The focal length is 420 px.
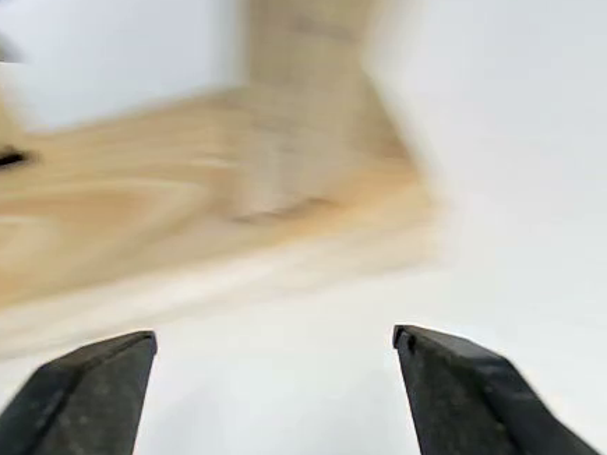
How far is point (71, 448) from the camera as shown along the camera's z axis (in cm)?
6.0

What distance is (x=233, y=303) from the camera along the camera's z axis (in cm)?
16.6

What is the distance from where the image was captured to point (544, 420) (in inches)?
2.28

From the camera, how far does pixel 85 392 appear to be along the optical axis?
6.6 centimetres

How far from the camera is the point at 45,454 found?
0.05m

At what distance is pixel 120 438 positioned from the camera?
0.252 feet

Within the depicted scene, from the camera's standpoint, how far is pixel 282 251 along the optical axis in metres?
0.16

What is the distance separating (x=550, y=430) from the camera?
0.186ft
